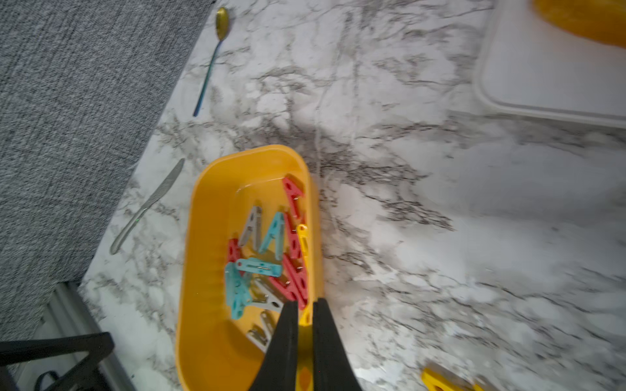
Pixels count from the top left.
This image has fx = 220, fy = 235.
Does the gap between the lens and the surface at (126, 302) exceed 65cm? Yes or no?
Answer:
No
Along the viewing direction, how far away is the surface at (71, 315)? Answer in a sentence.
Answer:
The surface at (71, 315) sits about 42.7cm away.
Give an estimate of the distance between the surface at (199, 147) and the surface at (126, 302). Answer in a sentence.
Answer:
That's roughly 28.0cm.
